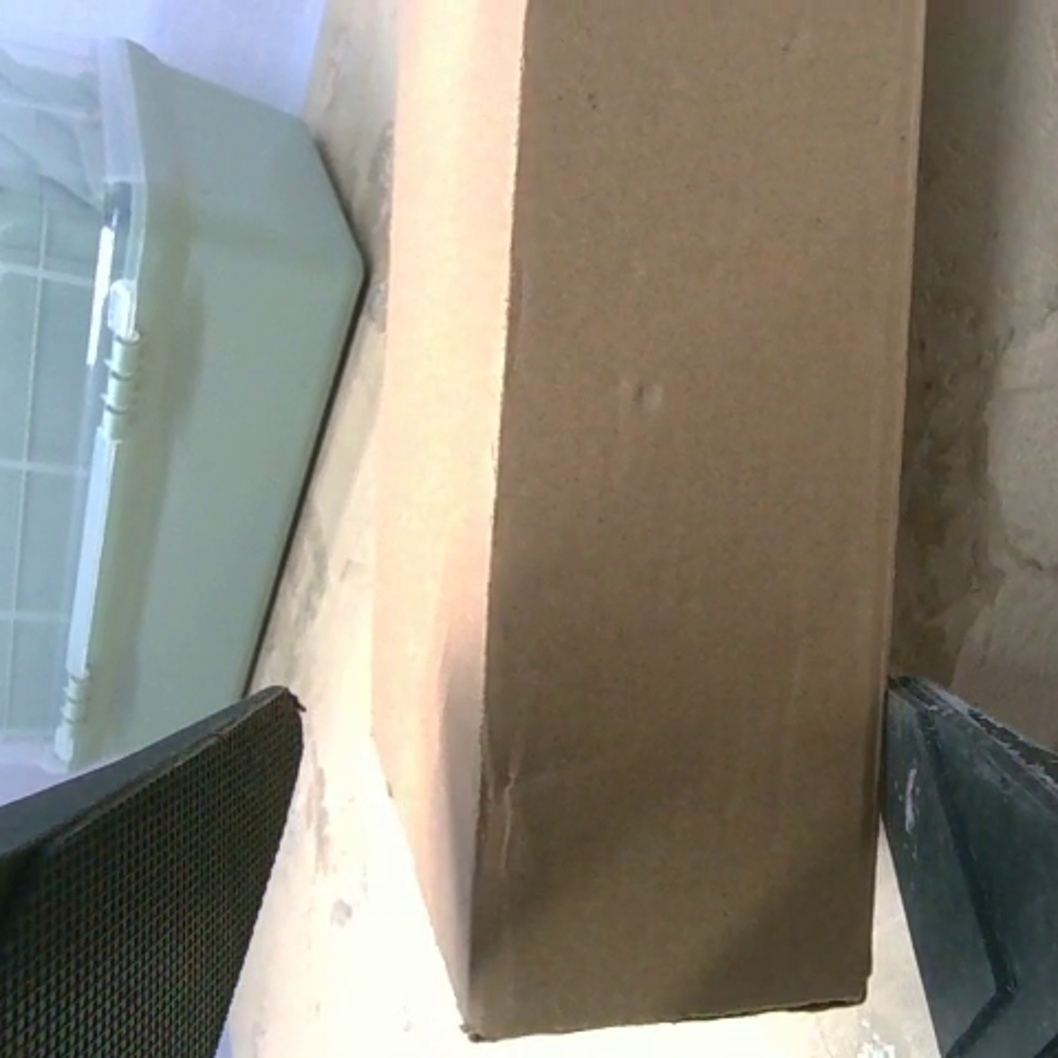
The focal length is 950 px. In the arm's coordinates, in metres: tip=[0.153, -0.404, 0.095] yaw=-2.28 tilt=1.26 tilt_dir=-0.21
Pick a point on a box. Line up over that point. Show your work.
Box: pixel (100, 265)
Where the gripper would land: (599, 690)
Offset right in the picture ~ -0.340 m
Offset up in the picture ~ 0.183 m
Picture right, in the arm's axes = (cos(yaw), sin(yaw)) = (cos(-2.28), sin(-2.28)) = (-0.651, -0.759)
Picture up, in the arm's axes = (-sin(yaw), cos(yaw)) = (0.759, -0.651)
Move = offset right * picture right + offset up * picture up = -0.340 * (-0.651, -0.759) + 0.183 * (0.759, -0.651) = (0.360, 0.139) m
Target = tip + move = (0.153, -0.404) + (0.360, 0.139) = (0.513, -0.265) m
Distance to move = sqrt(0.360**2 + 0.139**2) = 0.386 m
Lined up already (within 0.02 m)? 0.386 >= 0.02, so no
